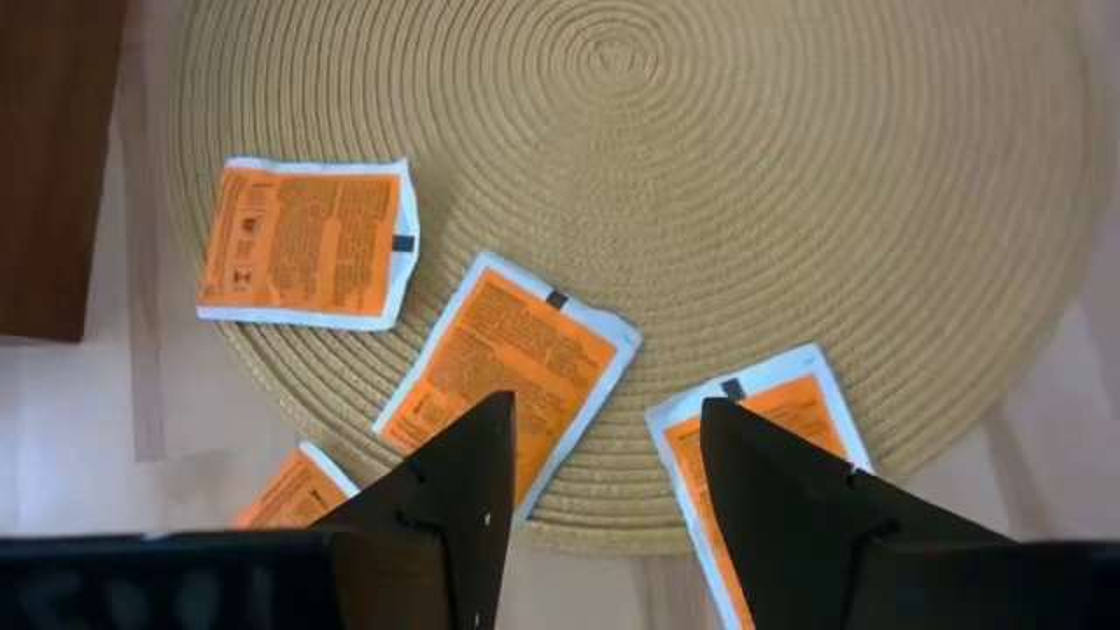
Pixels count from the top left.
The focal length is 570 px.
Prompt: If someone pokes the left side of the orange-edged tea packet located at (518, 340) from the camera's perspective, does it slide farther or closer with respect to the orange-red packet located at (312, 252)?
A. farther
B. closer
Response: A.

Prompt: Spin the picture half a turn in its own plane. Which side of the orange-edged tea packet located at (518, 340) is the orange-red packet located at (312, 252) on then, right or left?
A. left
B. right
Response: B.

